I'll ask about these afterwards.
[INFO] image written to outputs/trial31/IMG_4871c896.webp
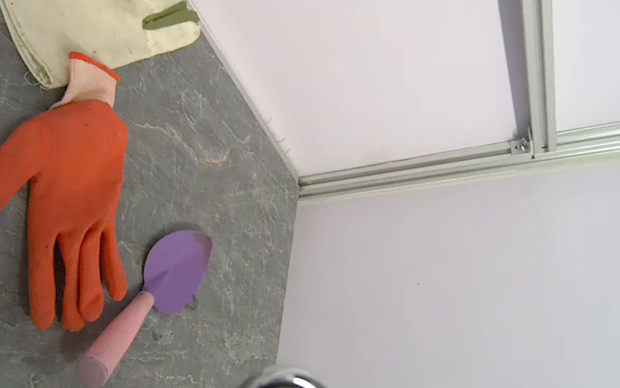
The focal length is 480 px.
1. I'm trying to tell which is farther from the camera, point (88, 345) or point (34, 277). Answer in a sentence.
That's point (88, 345).
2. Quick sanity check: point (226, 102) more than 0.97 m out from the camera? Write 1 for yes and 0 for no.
0
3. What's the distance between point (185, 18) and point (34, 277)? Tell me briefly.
About 0.320 m apart.
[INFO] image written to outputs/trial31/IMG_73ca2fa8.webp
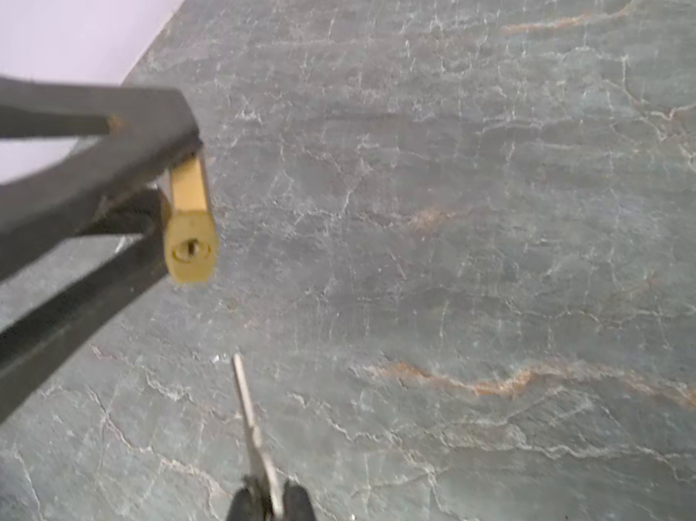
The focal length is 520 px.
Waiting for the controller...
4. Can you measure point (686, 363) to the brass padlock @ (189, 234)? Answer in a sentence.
They're about 0.271 m apart.
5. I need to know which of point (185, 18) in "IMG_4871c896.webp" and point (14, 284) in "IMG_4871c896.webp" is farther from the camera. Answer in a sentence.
I'd go with point (185, 18) in "IMG_4871c896.webp".
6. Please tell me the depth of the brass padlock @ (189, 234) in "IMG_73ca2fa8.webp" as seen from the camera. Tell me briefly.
Roughly 0.105 m.
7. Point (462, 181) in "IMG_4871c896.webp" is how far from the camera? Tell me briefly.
Roughly 0.808 m from the viewpoint.
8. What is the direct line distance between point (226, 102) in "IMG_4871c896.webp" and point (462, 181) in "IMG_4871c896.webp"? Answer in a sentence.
The distance is about 0.404 m.
